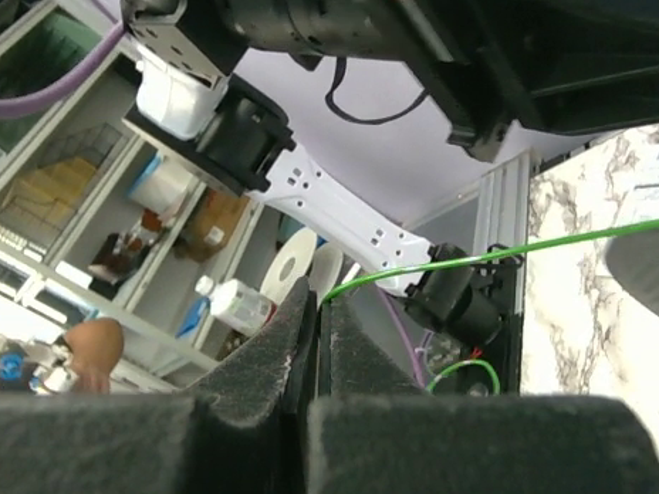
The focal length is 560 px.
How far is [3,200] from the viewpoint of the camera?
6.782 feet

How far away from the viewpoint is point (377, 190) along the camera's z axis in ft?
3.167

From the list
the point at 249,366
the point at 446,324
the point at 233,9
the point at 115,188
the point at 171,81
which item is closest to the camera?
the point at 249,366

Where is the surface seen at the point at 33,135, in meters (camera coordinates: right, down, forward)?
(-1.140, -0.431, 2.153)

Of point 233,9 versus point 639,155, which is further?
point 639,155

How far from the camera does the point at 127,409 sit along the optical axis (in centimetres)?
3.4

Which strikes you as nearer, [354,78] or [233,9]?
[233,9]

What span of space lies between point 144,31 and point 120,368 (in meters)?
2.331

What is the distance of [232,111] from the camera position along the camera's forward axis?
0.500 m

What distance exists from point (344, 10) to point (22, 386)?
0.775m

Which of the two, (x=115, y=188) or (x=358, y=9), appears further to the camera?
(x=115, y=188)

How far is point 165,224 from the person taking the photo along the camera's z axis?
2426mm

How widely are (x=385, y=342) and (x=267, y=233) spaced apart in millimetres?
1995

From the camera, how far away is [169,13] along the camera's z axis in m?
0.248

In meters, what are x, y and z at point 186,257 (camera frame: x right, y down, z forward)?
(-0.673, 0.048, 2.662)

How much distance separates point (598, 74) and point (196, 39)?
16.9 cm

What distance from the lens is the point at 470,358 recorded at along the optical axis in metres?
0.665

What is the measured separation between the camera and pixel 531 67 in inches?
6.60

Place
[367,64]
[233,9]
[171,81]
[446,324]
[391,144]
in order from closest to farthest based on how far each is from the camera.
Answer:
[233,9] < [171,81] < [446,324] < [367,64] < [391,144]

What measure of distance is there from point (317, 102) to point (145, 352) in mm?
1848

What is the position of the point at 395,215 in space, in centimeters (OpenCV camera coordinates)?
(12.0, -5.8, 100.3)

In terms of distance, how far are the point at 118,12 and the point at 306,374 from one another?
0.840 m

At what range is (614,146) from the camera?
671 mm
